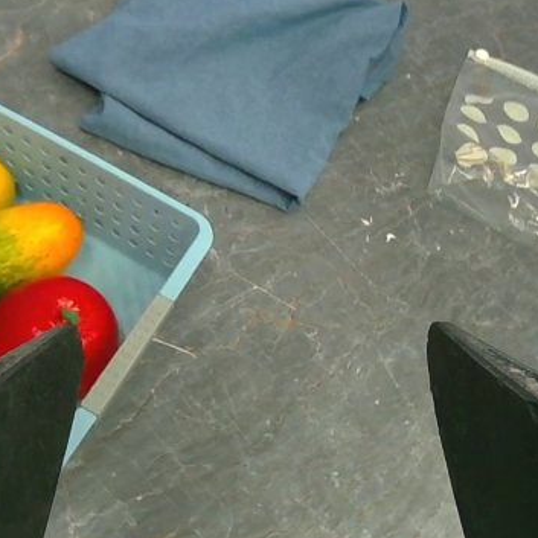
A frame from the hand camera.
Swiping the red fruit near x=40, y=305 toward the gripper: right or left, from the camera's view? right
Rotating the image by a half turn, which half holds the red fruit near x=40, y=305, left or right? right
